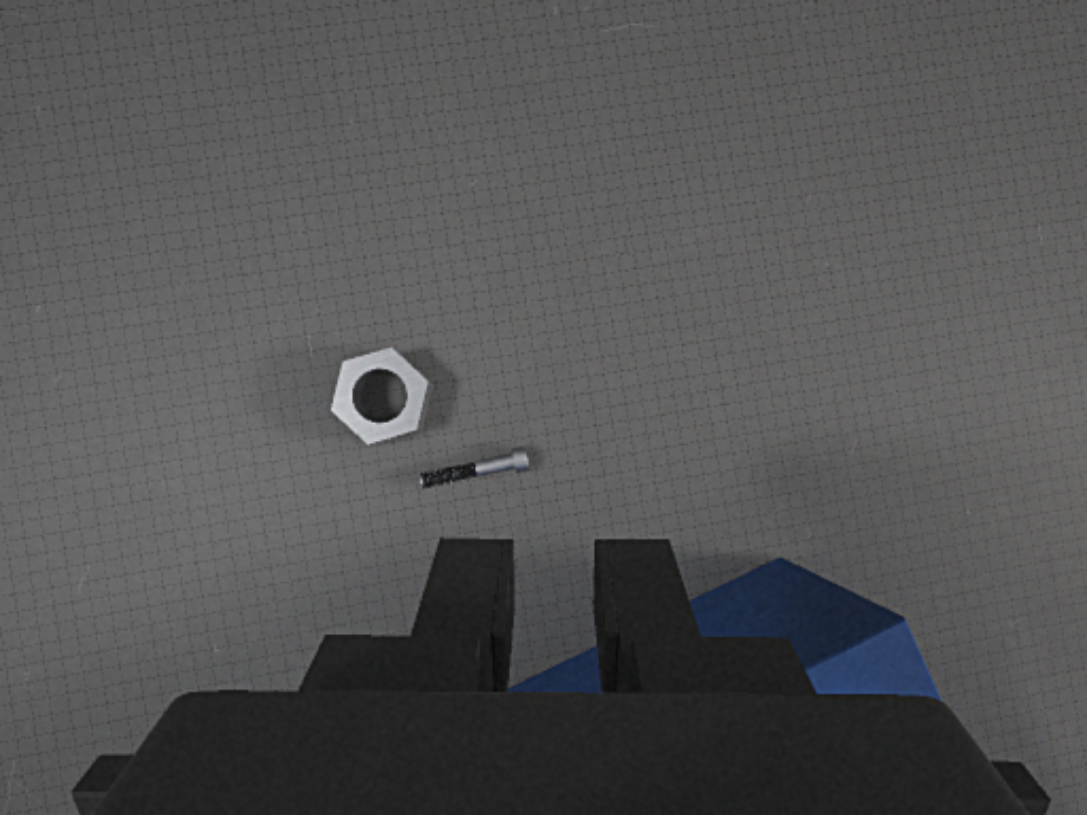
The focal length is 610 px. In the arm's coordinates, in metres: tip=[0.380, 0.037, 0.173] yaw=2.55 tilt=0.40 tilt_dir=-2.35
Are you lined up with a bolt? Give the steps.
Bolt: pixel (478, 467)
Spot straight below the gripper: (524, 485)
Offset right in the image ≈ -0.022 m
Offset up in the image ≈ 0.009 m
Image right, in the arm's axes = (cos(yaw), sin(yaw)) = (cos(2.55), sin(2.55)) = (-0.830, 0.558)
Image up, in the arm's axes = (-sin(yaw), cos(yaw)) = (-0.558, -0.830)
Move = offset right * image right + offset up * image up = -0.022 * (-0.830, 0.558) + 0.009 * (-0.558, -0.830) = (0.013, -0.020) m
Goal = tip + move = (0.380, 0.037) + (0.013, -0.020) = (0.393, 0.017) m
Length of the move = sqrt(0.013^2 + (-0.020)^2) = 0.024 m
Lined up (within 0.02 m)? 0.024 >= 0.02, so no
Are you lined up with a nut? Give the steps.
Nut: pixel (357, 383)
Spot straight below the gripper: (524, 485)
Offset right in the image ≈ -0.076 m
Offset up in the image ≈ 0.048 m
Image right, in the arm's axes = (cos(yaw), sin(yaw)) = (cos(2.55), sin(2.55)) = (-0.830, 0.558)
Image up, in the arm's axes = (-sin(yaw), cos(yaw)) = (-0.558, -0.830)
Move = offset right * image right + offset up * image up = -0.076 * (-0.830, 0.558) + 0.048 * (-0.558, -0.830) = (0.036, -0.082) m
Goal = tip + move = (0.380, 0.037) + (0.036, -0.082) = (0.416, -0.045) m
Length of the move = sqrt(0.036^2 + (-0.082)^2) = 0.090 m
Lined up (within 0.02 m)? 0.090 >= 0.02, so no
